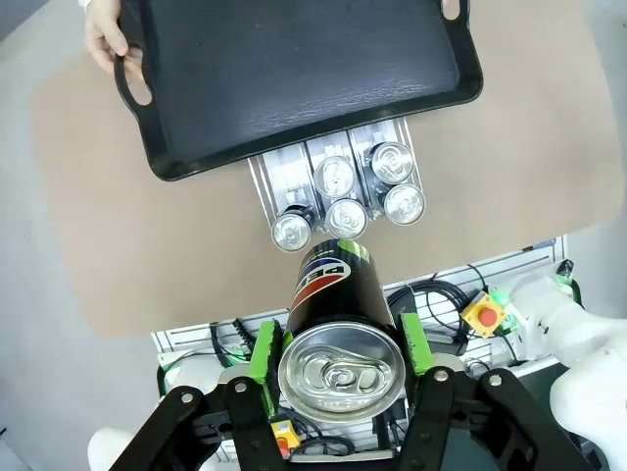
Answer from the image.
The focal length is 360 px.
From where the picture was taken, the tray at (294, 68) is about 378 mm away.
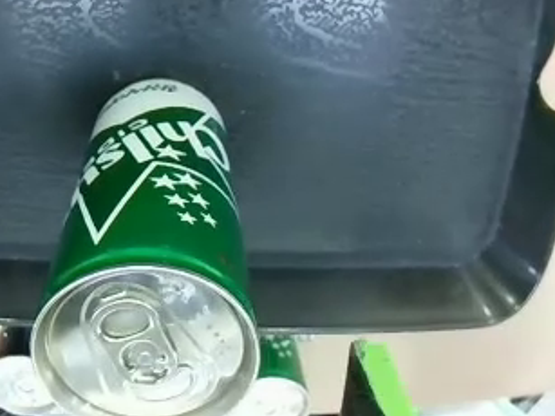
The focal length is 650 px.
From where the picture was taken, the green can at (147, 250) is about 156 mm away.
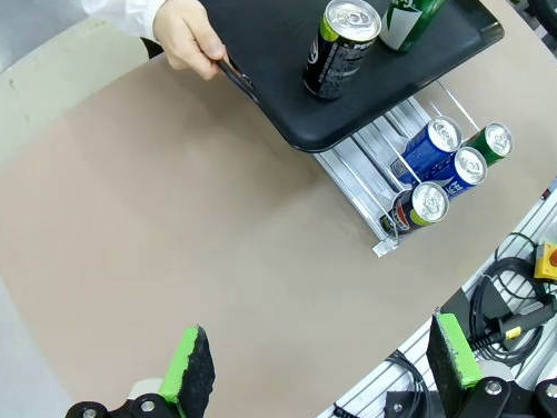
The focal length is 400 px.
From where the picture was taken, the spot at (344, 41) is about 375 mm away.
